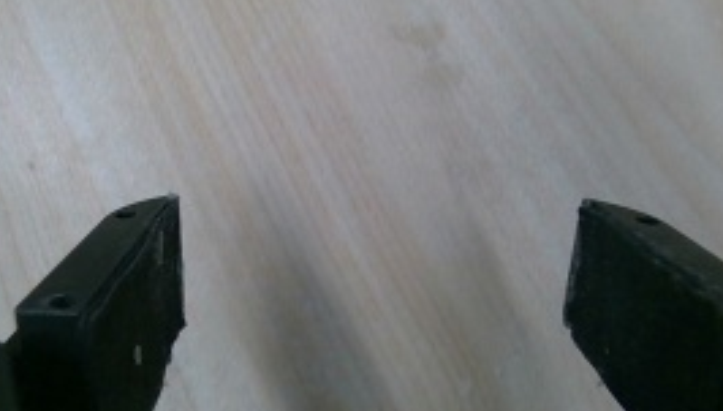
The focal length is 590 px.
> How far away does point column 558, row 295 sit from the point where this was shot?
Roughly 13.1 centimetres
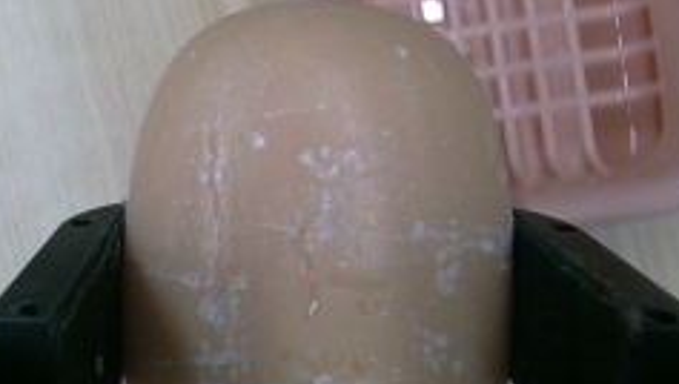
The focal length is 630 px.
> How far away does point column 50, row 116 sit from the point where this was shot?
Roughly 15.2 centimetres
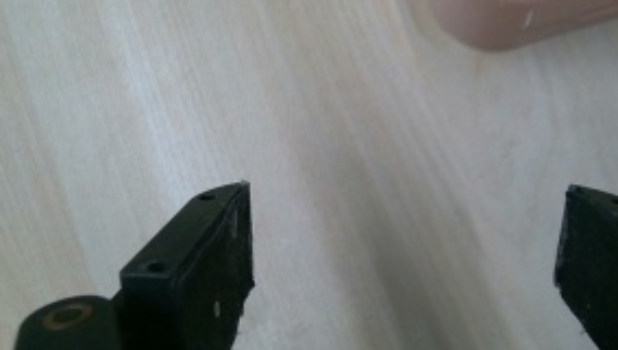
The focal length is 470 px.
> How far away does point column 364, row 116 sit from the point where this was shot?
Roughly 14.6 centimetres
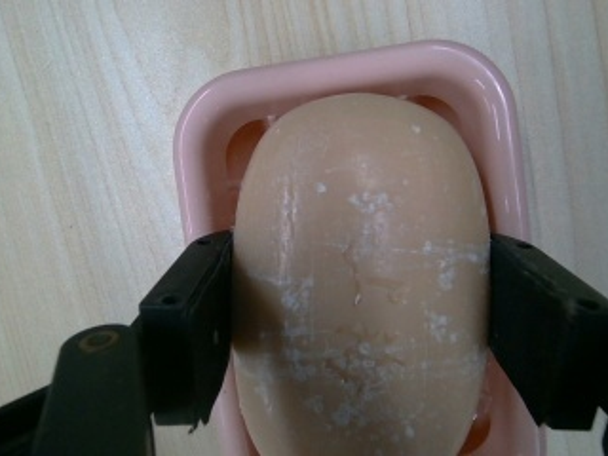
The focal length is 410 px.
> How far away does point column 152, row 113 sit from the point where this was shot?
Roughly 13.8 centimetres
